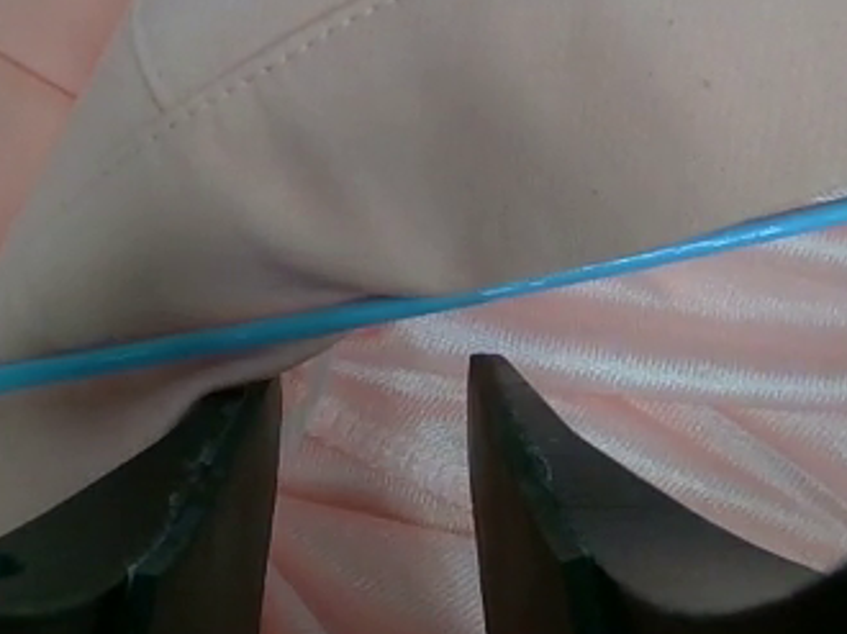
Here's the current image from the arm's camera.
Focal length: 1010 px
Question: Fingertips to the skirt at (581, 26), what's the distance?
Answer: ~6.7 cm

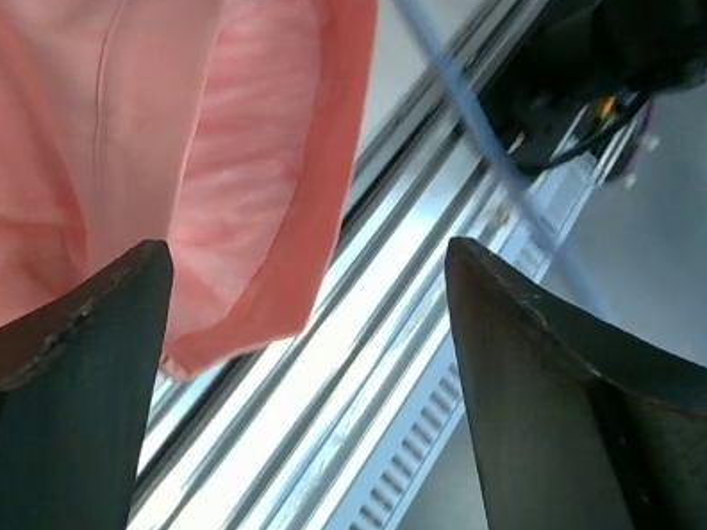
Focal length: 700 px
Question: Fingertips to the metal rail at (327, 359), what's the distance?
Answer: ~26.8 cm

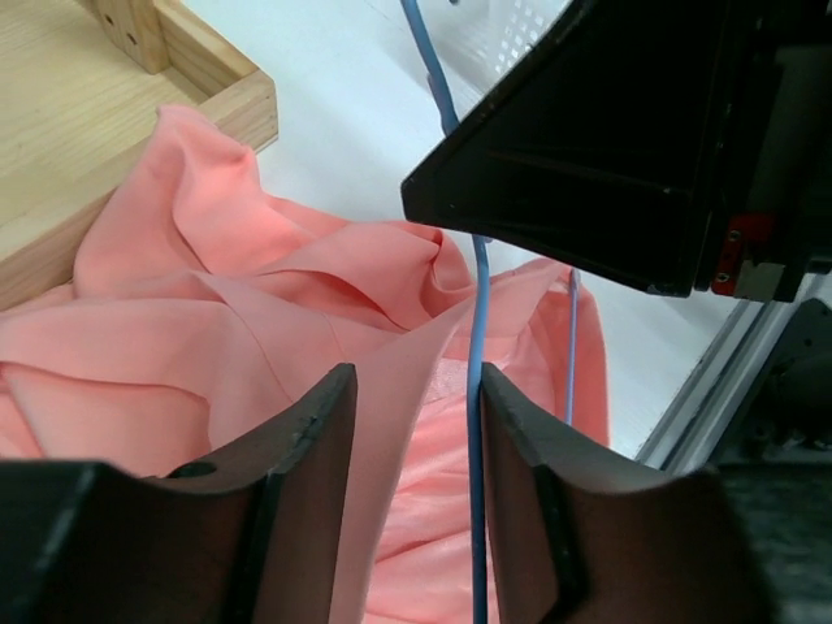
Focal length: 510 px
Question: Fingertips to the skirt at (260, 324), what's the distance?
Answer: ~13.5 cm

